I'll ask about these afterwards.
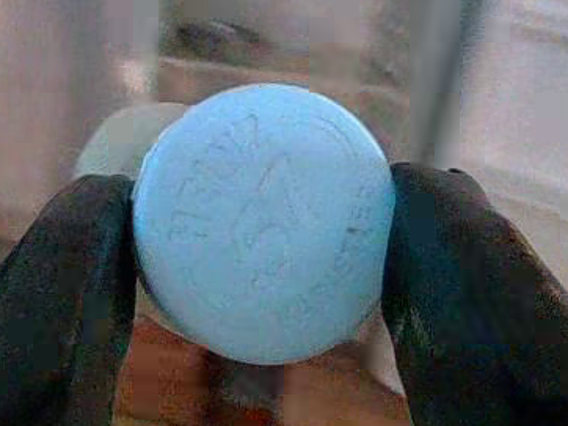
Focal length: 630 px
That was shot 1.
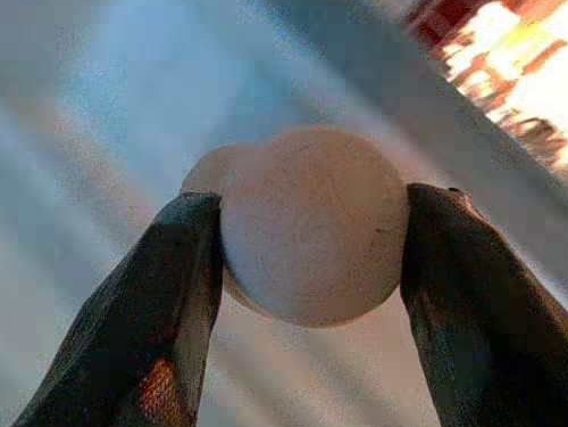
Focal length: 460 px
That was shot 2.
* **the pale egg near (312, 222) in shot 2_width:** 1.4 inches
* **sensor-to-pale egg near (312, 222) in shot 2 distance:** 3.3 inches
